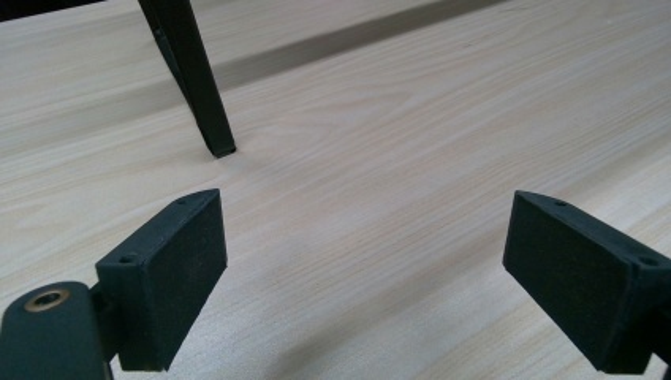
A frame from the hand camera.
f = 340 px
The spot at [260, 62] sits 29.4 centimeters from the camera.
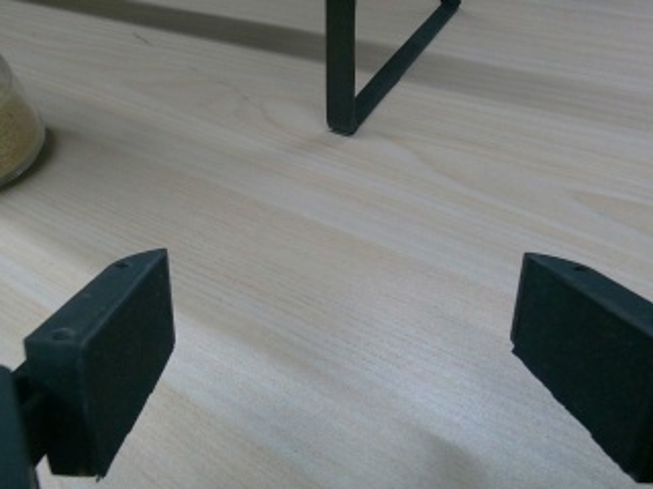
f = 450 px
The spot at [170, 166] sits 21.4 centimeters from the camera.
